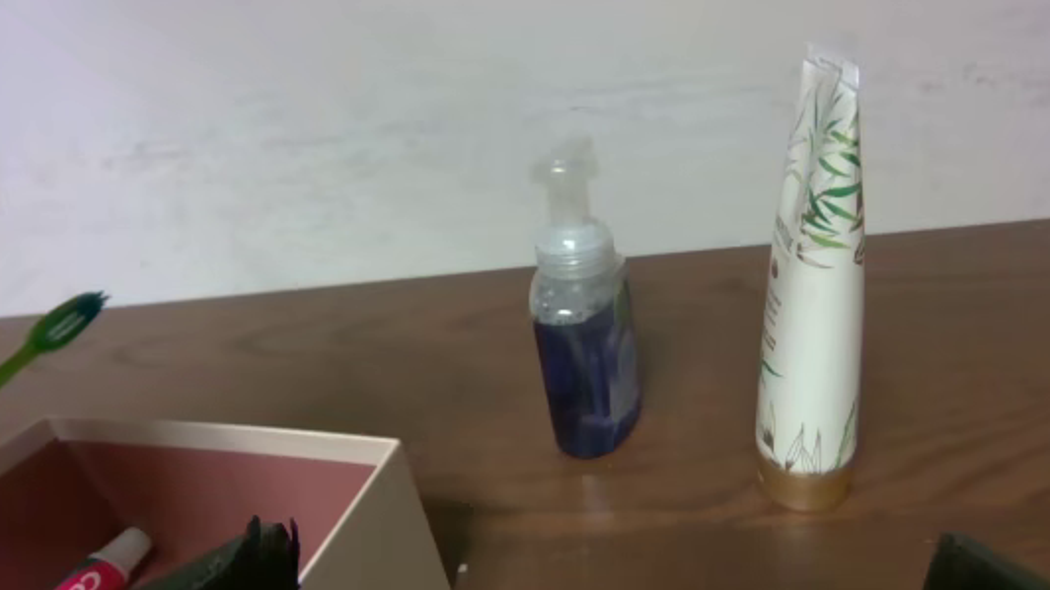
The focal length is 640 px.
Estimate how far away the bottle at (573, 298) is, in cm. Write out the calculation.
True size ≈ 5.4 cm
Endpoints: (529, 304), (627, 293)
Apparent size = √((627 - 529)² + (304 - 293)²) = 99 px
Depth = focal length · true size / apparent size = 640 · 5.4 / 99 = 34.9 cm
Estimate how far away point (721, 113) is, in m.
0.529
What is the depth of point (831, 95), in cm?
24.4
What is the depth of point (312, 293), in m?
0.614
